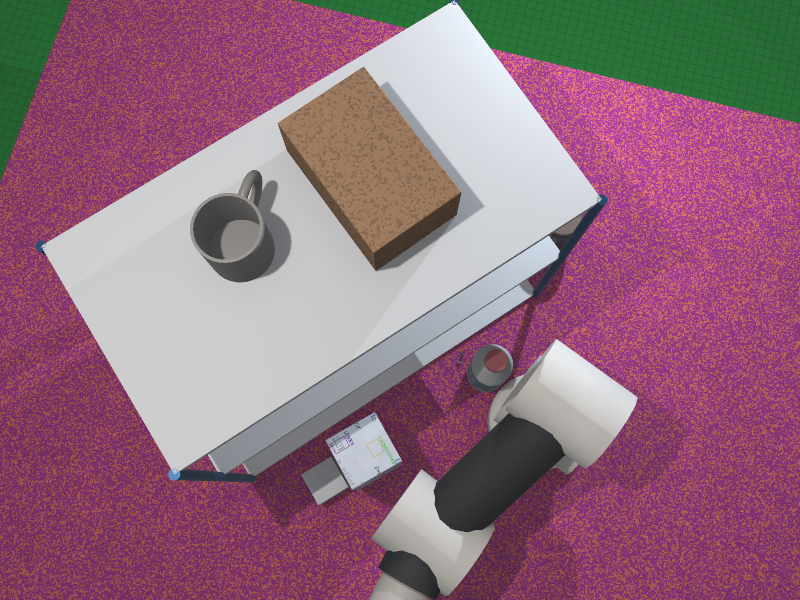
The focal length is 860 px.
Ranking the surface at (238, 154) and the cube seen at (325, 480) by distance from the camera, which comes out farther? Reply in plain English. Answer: The cube seen at (325, 480) is the farther one.
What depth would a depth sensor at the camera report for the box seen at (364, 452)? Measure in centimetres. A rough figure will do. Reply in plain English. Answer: It's 106 cm away.
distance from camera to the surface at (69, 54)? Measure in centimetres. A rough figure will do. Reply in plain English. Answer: 139 cm.
